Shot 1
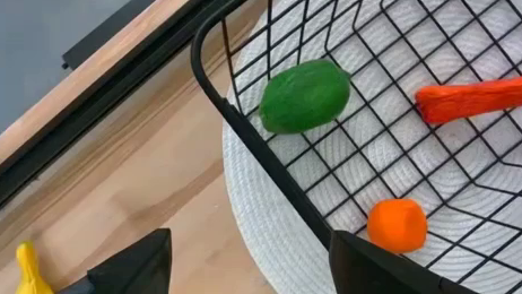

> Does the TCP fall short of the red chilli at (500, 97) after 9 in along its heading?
no
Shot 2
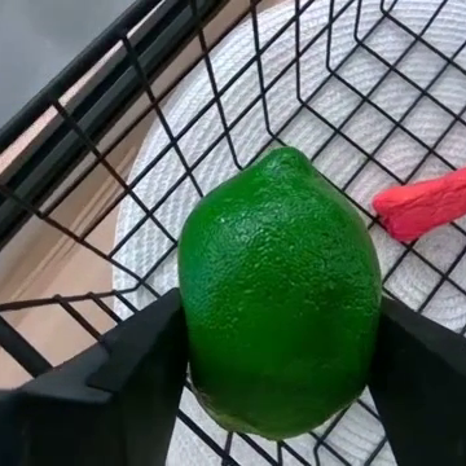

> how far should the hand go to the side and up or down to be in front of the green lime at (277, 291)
left by 0.1 in, up by 0.7 in
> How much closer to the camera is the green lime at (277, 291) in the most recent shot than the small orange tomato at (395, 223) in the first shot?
7.1 in
